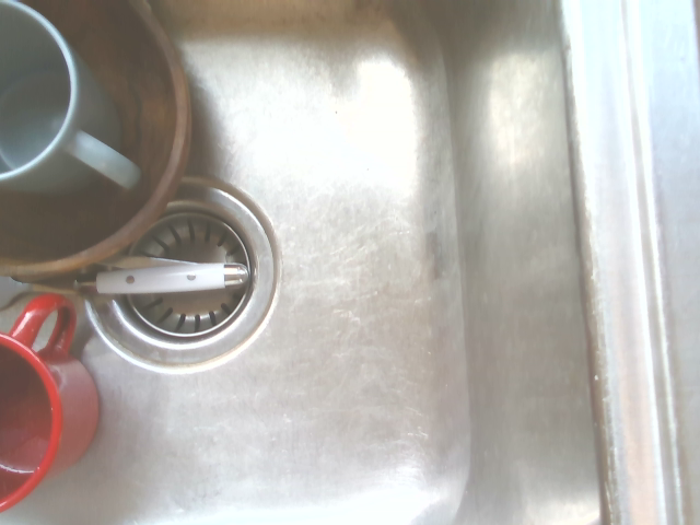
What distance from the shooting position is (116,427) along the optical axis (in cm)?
39.7

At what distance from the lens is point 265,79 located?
16.10 inches

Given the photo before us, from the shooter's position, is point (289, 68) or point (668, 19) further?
point (289, 68)

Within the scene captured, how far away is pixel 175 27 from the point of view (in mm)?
408

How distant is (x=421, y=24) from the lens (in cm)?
40.9

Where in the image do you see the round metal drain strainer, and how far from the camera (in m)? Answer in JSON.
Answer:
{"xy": [195, 307], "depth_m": 0.415}

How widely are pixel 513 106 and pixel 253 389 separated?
0.224 m

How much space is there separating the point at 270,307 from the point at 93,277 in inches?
4.15

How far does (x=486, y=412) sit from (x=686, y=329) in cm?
17.0

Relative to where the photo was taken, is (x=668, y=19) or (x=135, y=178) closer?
(x=668, y=19)

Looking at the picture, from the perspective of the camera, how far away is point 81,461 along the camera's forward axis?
395 millimetres

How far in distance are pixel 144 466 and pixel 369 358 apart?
5.79 inches

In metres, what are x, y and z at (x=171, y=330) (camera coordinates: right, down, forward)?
(-0.110, 0.041, 0.410)

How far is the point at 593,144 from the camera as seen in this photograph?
21.3 cm

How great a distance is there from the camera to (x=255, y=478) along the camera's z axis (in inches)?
15.55

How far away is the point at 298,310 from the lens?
40.3 cm

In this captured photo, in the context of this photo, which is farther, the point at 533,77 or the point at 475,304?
the point at 475,304

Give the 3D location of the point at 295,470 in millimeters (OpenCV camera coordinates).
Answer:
(-32, 123, 396)
